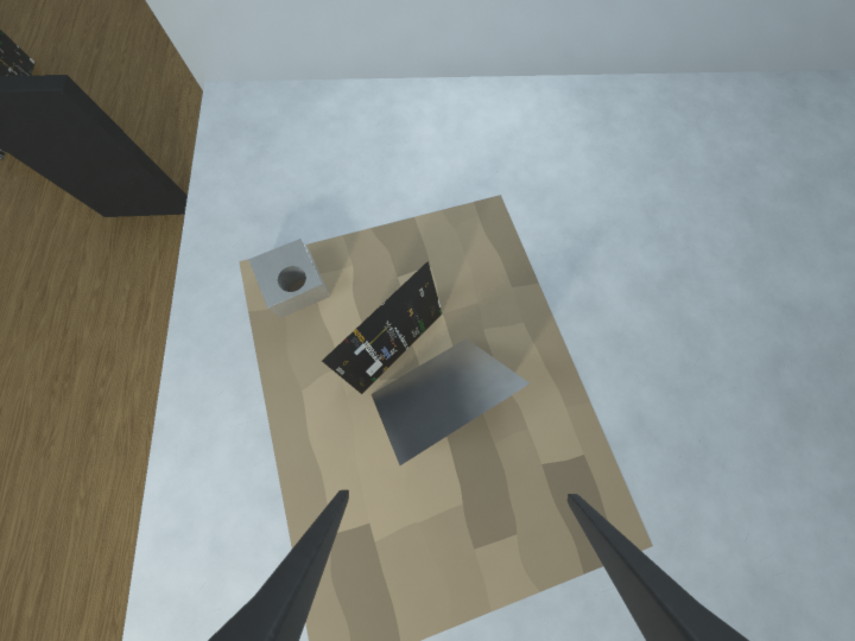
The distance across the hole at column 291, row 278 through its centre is 3.5 cm.
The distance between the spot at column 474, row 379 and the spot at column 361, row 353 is 12.5 cm.
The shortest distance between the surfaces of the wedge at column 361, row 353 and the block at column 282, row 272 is 9.3 cm.
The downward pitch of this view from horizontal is 73°.
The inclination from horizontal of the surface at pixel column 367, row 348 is 74°.
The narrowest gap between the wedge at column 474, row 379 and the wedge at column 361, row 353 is 0.8 cm.
